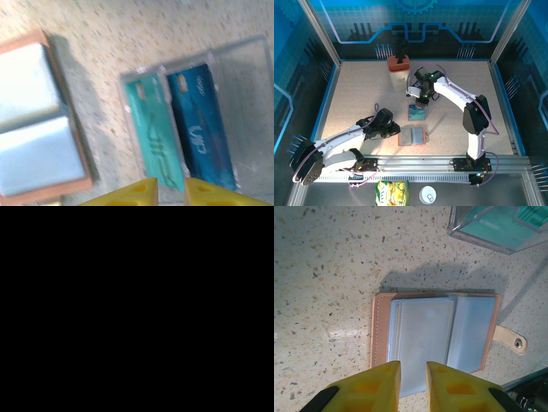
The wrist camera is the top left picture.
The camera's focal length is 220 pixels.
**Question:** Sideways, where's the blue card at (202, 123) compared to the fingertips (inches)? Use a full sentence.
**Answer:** The lateral offset of the blue card at (202, 123) from the gripper fingertips is 0.9 inches to the right.

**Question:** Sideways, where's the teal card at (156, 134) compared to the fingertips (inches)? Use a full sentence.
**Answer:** The lateral offset of the teal card at (156, 134) from the gripper fingertips is 0.4 inches to the left.

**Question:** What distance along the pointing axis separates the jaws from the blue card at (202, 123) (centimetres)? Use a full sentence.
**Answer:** Only counting the approach direction, the blue card at (202, 123) is forward of the fingertip plane by 6.5 centimetres.

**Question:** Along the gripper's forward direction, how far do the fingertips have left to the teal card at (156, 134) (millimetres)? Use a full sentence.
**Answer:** To be level with the teal card at (156, 134), the gripper must still advance 76 millimetres.

